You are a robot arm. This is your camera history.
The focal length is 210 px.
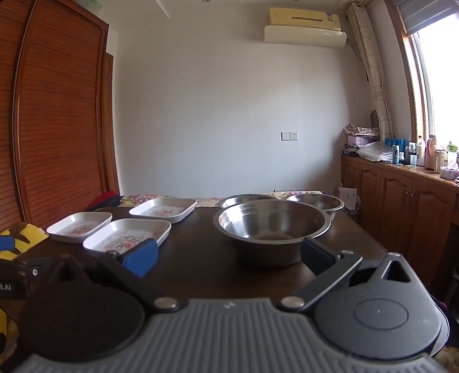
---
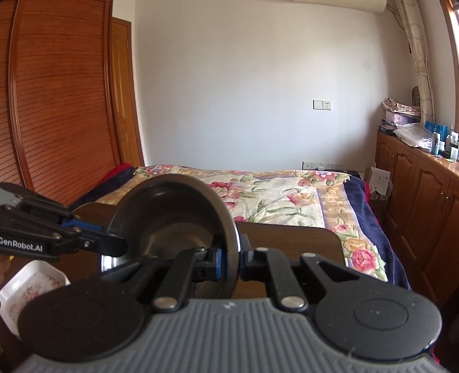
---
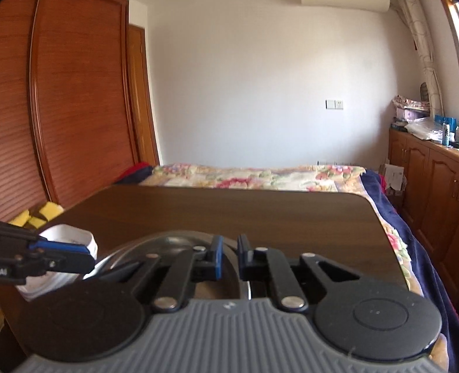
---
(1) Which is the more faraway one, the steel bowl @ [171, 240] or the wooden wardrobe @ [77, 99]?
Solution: The wooden wardrobe
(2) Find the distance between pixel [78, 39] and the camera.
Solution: 0.79 m
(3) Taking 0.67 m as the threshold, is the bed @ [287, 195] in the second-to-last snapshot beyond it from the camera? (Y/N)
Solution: Y
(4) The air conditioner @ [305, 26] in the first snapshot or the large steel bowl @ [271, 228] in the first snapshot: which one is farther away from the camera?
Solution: The air conditioner
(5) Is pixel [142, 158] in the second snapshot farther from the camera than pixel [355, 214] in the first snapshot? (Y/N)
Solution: Y
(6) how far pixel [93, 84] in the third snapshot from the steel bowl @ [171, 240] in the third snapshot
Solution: 1.29 m
